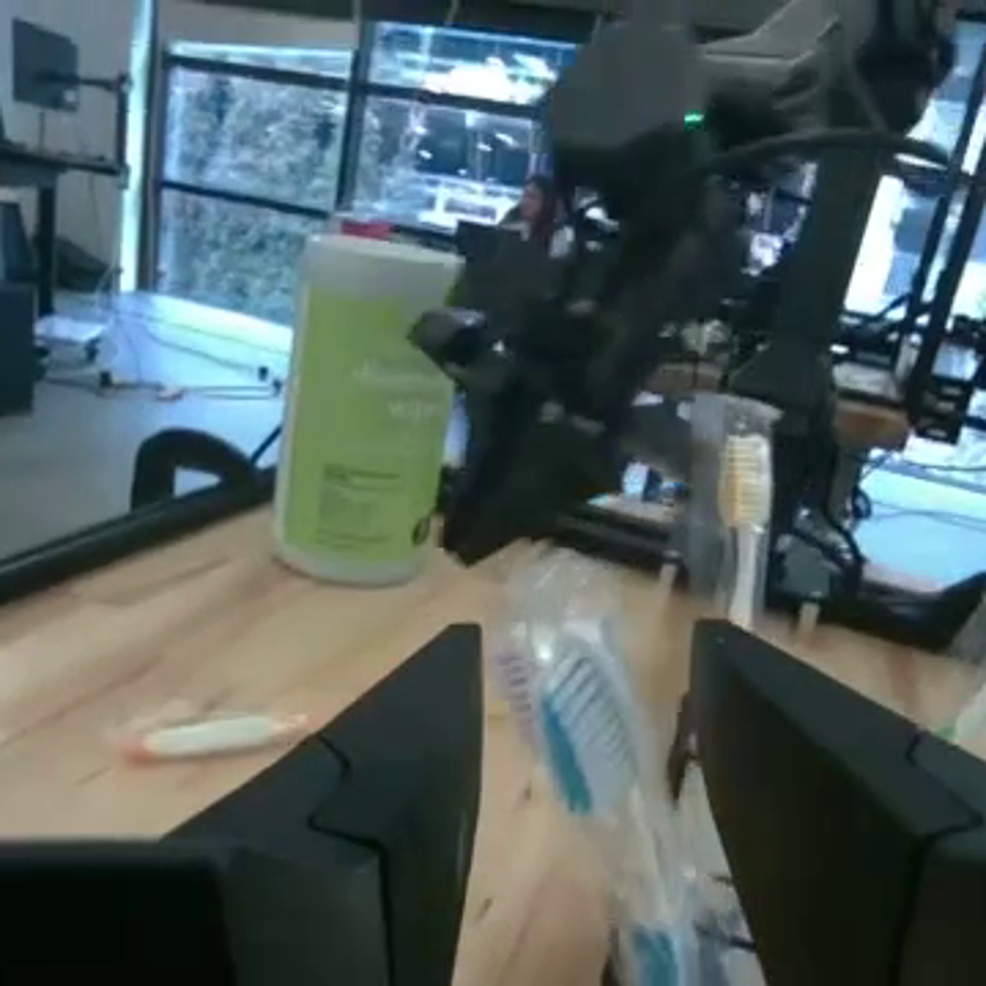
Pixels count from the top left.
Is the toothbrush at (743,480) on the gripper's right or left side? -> right
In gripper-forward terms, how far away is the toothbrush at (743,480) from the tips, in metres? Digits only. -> 0.175
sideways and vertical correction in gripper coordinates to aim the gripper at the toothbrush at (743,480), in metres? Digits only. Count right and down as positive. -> (0.063, 0.036)
